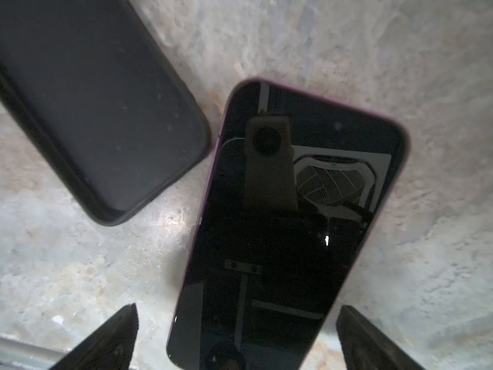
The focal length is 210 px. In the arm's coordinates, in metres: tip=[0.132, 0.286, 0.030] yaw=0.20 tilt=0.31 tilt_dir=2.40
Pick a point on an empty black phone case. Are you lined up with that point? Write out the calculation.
Empty black phone case: pixel (82, 105)
Going straight down, the gripper lands at: (234, 305)
Offset right in the image ≈ -0.074 m
Offset up in the image ≈ 0.089 m
Image right, in the arm's axes = (cos(yaw), sin(yaw)) = (cos(0.20), sin(0.20)) = (0.980, 0.199)
Image up, in the arm's axes = (-sin(yaw), cos(yaw)) = (-0.199, 0.980)
Move = offset right × image right + offset up × image up = -0.074 × (0.980, 0.199) + 0.089 × (-0.199, 0.980) = (-0.090, 0.072) m
Target = tip + move = (0.132, 0.286) + (-0.090, 0.072) = (0.042, 0.358) m
Length of the move = √((-0.090)² + 0.072²) = 0.115 m
Lined up (within 0.02 m)? 0.115 ≥ 0.02, so no
